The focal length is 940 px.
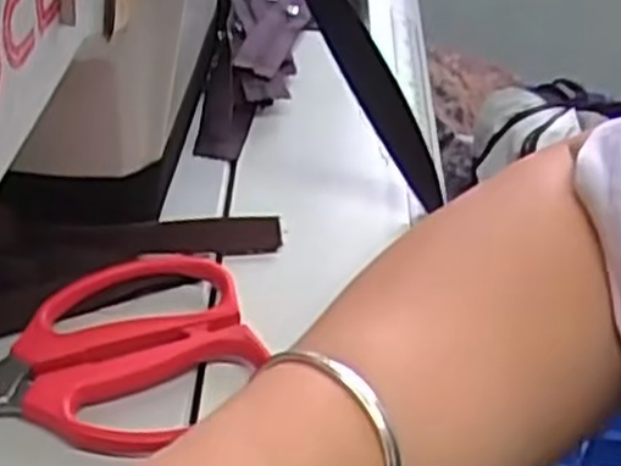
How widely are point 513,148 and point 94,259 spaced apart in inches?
23.72

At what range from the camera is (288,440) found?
0.291 m

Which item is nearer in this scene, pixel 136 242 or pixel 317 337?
pixel 317 337

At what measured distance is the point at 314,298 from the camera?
45.2 cm

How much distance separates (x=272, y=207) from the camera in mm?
456

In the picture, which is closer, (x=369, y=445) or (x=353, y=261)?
(x=369, y=445)

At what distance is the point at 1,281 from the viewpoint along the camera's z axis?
0.399 meters

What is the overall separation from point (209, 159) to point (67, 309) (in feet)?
0.441

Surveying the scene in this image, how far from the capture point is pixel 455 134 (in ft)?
3.589

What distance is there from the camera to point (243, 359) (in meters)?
0.391

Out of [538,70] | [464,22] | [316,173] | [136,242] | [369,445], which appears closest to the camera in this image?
[369,445]

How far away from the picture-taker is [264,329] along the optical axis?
45.0cm

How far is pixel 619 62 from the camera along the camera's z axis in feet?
4.214

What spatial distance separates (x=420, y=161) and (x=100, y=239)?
0.524ft

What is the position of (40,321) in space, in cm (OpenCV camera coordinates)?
(-10.9, 3.6, 37.9)

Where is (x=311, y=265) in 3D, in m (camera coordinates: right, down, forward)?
(0.000, 0.015, 0.450)

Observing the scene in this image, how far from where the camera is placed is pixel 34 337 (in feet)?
1.225

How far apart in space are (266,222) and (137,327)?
0.294 feet

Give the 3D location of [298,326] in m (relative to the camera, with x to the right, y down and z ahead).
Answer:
(-0.006, 0.044, 0.452)

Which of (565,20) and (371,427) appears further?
(565,20)

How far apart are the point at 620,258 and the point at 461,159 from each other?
0.706 meters

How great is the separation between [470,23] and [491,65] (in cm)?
13.5

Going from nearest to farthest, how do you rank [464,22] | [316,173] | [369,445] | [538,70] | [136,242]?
[369,445] < [136,242] < [316,173] < [464,22] < [538,70]
